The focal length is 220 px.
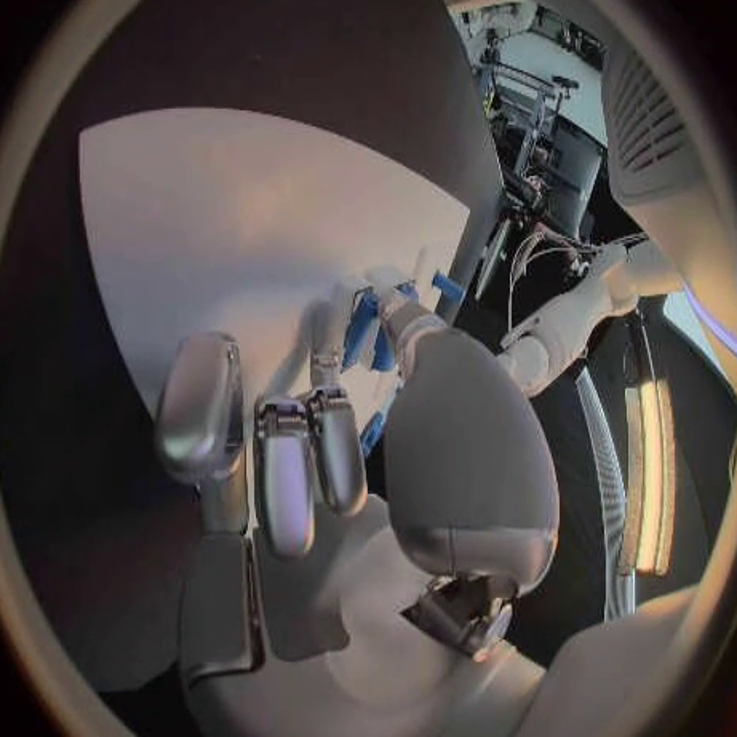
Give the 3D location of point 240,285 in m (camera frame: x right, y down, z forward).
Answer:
(-0.054, -0.028, 0.078)

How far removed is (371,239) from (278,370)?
0.300 ft

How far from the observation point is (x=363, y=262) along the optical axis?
0.14 meters

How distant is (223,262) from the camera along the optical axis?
67mm

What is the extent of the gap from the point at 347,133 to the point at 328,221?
3.8 centimetres

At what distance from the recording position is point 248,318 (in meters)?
0.09

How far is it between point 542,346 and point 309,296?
0.41 m

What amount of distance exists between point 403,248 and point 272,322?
0.13 m

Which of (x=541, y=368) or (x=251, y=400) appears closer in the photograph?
(x=251, y=400)

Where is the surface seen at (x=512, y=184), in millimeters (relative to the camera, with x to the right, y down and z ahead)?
(403, -411, 437)

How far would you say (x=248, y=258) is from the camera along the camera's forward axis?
0.08 m

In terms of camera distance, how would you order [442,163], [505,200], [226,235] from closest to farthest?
[226,235], [442,163], [505,200]

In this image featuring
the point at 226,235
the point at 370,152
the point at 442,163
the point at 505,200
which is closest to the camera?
the point at 226,235

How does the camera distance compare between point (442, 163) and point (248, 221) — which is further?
point (442, 163)

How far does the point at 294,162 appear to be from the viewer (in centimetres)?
7.0

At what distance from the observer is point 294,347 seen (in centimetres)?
12.5

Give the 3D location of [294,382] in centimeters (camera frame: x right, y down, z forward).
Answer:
(-5.0, 0.8, 14.1)

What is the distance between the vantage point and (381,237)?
0.468 ft

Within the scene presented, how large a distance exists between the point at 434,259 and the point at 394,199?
0.13 m

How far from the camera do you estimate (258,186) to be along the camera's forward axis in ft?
0.21

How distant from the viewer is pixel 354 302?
132 mm

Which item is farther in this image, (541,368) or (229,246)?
(541,368)

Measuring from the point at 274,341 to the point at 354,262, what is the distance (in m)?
0.07
